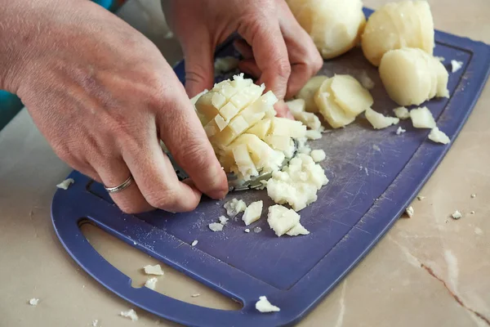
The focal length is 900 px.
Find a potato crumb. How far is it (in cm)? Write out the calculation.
Position in the image: (380, 119)
Edges: (365, 114), (398, 123)
Apparent span = sqrt((398 - 365)**2 + (123 - 114)**2) = 34 px
Physical span ~ 2.5 cm
Depth = focal length * physical span / apparent span = 900 * 2.5 / 34 = 66.2 cm
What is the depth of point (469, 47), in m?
0.726
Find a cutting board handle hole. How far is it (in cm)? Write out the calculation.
Position in the image: (138, 276)
Edges: (79, 226), (239, 309)
Apparent span = sqrt((239 - 79)**2 + (309 - 226)**2) = 180 px
Physical span ~ 12.1 cm
Depth = focal length * physical span / apparent span = 900 * 12.1 / 180 = 60.5 cm
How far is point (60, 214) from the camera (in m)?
0.640
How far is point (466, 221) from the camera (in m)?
0.604
